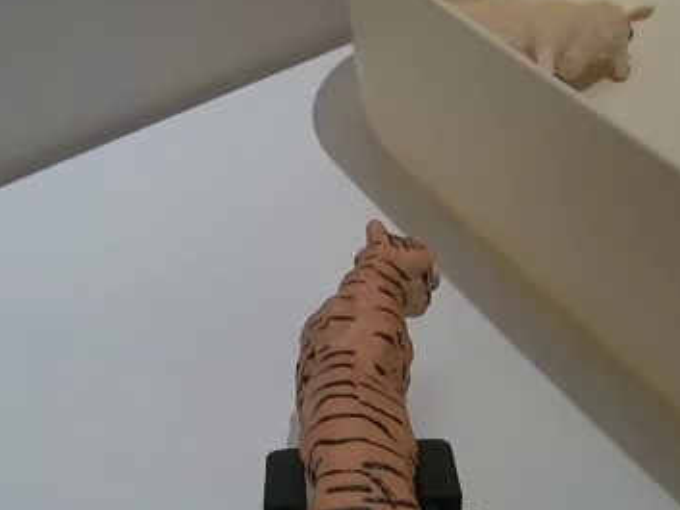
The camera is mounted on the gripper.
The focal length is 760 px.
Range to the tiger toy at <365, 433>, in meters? About 0.154 m
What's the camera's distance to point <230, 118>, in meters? About 0.287 m
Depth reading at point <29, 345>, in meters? About 0.214 m
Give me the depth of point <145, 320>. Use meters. About 0.222 m
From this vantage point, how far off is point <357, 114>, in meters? About 0.292 m
